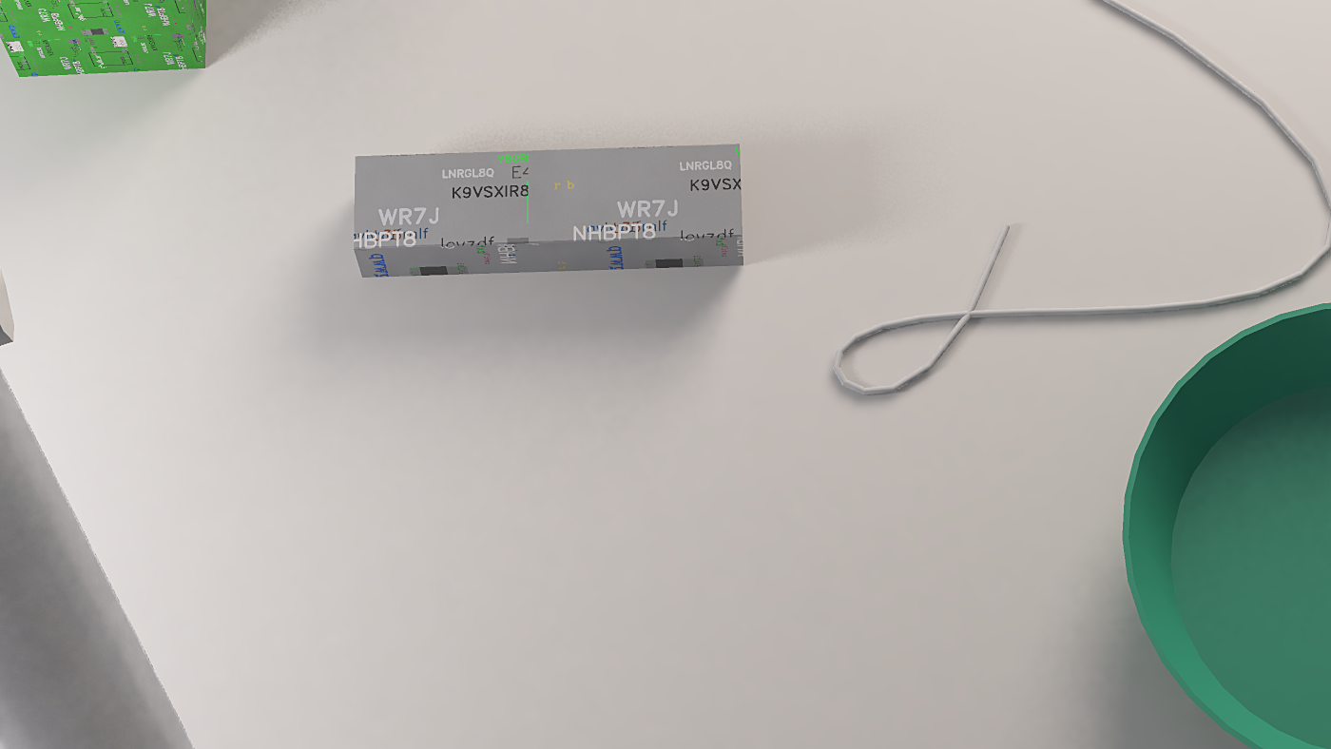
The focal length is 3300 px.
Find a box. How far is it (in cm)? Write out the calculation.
Pixel: (548, 210)
Endpoints: (354, 216), (740, 204)
Apparent span = √((740 − 354)² + (216 − 204)²) = 386 px
True span ≈ 18.9 cm
Depth = focal length × true span / apparent span = 3300 × 18.9 / 386 = 161.6 cm
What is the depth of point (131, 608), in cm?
158.3
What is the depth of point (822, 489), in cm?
159.4
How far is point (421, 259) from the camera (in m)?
1.623
